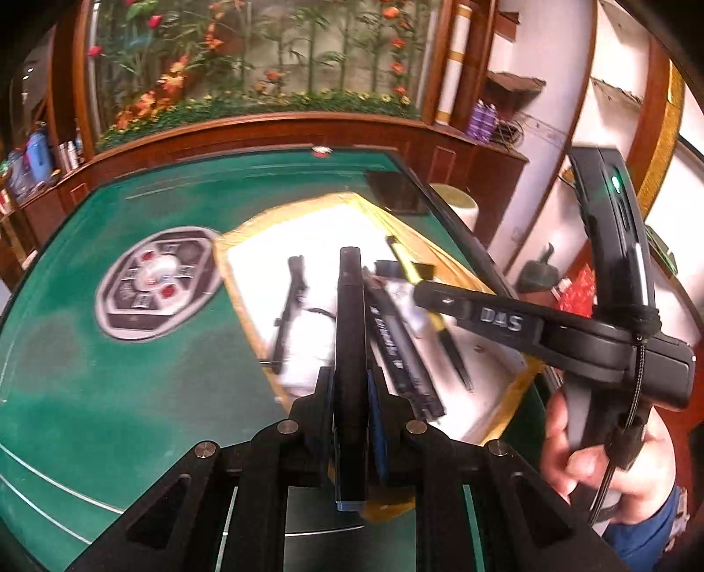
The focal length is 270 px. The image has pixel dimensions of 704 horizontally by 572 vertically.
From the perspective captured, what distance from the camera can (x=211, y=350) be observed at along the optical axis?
0.701ft

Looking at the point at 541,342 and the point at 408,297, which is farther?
the point at 408,297

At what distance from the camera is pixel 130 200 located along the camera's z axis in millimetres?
391

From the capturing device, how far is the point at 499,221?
142.8 cm

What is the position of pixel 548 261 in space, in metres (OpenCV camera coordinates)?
(1.001, -0.211, 1.065)

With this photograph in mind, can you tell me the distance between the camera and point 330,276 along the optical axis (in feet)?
0.836

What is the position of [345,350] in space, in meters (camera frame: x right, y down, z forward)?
(-0.001, 0.021, 0.123)

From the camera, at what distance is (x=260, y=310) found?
238 mm

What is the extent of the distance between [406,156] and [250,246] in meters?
1.236

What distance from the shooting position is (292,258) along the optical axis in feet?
0.887

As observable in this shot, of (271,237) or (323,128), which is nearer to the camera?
(271,237)

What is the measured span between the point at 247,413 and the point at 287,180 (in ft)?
1.307

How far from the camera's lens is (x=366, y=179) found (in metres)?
0.465

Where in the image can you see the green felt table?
[110,375]

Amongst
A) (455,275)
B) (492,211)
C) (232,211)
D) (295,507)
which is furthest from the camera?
(492,211)

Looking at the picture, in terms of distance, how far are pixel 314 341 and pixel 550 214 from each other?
1258 mm

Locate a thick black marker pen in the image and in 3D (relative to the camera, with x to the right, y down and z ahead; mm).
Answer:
[350,335], at (1, 15, 129)

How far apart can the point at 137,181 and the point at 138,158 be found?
2.553ft

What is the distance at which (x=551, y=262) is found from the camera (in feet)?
3.481
